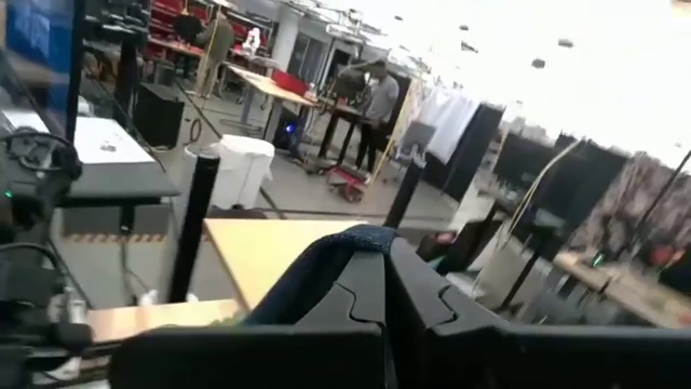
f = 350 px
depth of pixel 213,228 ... 1254 millimeters
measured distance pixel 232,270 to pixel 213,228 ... 249 millimeters
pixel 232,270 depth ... 1073 millimeters
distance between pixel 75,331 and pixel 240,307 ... 589 millimeters
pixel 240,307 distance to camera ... 943 millimeters
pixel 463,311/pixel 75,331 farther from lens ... Pixel 75,331
